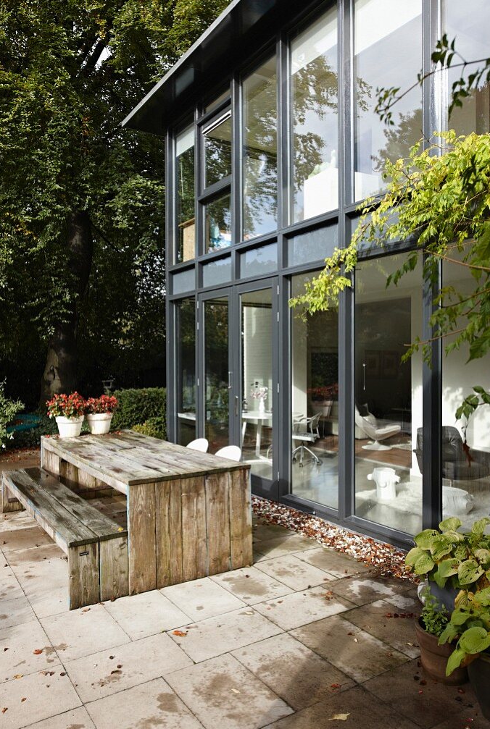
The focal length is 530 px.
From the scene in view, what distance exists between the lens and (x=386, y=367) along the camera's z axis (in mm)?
4167

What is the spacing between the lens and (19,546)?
4.25 metres

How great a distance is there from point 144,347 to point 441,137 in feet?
32.9

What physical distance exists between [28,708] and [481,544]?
6.80ft

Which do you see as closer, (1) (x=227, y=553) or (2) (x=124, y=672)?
(2) (x=124, y=672)

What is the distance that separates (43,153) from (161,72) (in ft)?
8.55

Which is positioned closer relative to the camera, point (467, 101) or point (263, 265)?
point (467, 101)

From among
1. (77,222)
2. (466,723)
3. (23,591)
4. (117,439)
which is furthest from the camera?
(77,222)

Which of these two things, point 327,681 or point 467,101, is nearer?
point 327,681

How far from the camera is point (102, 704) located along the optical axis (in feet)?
7.34

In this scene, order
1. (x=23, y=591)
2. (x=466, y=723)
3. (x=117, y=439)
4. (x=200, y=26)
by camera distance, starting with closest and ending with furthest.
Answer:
(x=466, y=723) → (x=23, y=591) → (x=117, y=439) → (x=200, y=26)

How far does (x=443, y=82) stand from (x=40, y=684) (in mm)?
4276

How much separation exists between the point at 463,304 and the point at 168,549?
7.53 feet

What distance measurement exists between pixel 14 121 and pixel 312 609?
29.0 feet

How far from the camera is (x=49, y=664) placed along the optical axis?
2541mm

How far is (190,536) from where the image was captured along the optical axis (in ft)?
11.4

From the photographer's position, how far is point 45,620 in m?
3.01

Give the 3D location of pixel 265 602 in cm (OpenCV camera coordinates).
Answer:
(12, 143, 320)

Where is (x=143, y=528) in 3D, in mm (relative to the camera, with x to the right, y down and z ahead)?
(-623, 1010, 3275)

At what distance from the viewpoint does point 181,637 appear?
2.80m

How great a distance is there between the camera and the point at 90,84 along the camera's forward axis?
9.74 m

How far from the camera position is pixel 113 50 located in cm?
968

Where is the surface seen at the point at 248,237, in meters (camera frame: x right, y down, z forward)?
(0.04, -1.39, 5.80)
